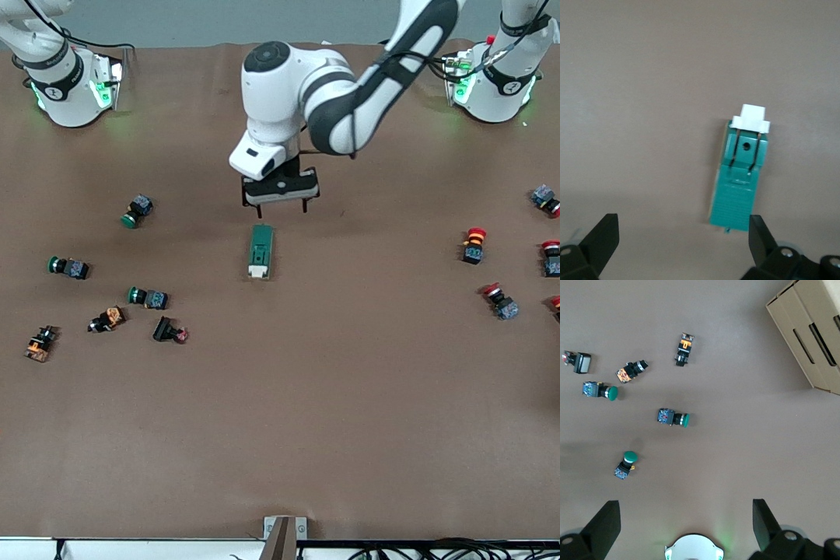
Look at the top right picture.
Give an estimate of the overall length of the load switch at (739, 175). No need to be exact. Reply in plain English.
The real-world length of the load switch at (739, 175) comes to approximately 6 in.
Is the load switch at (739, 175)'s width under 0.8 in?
no
